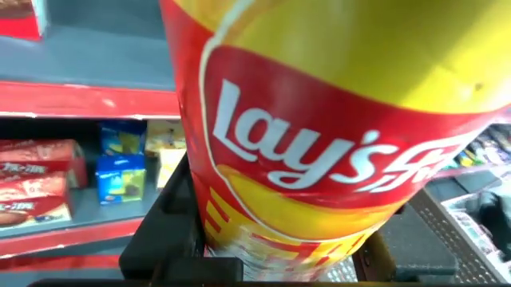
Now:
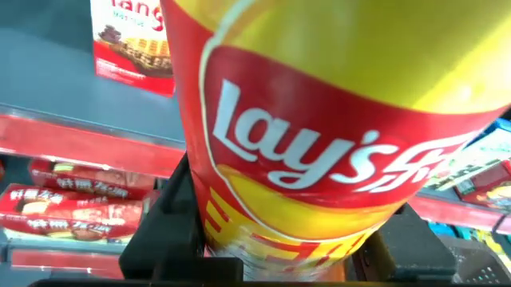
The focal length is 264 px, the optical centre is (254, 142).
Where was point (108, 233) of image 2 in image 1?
[32, 211]
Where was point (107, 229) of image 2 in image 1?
[29, 207]
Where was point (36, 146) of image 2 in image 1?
out of view
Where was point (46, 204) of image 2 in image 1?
out of view
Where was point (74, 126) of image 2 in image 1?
out of view
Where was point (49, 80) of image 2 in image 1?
out of view
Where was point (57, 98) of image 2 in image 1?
out of view
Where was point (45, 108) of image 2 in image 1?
out of view
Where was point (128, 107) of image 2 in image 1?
out of view
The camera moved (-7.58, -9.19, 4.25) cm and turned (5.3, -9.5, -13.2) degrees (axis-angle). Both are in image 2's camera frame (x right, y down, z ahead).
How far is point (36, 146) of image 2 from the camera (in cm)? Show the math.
Match in image 1: out of view, so can't triangulate
Estimated depth ~ 27.3 cm
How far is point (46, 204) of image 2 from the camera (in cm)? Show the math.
Match in image 1: out of view, so can't triangulate
Estimated depth ~ 47.6 cm
